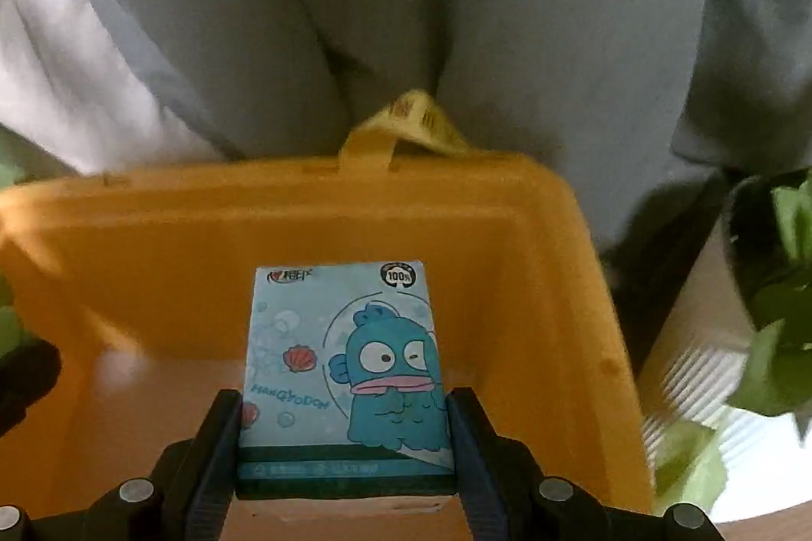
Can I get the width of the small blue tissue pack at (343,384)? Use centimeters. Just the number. 4.7
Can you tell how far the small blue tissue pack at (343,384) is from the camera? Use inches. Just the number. 4.3
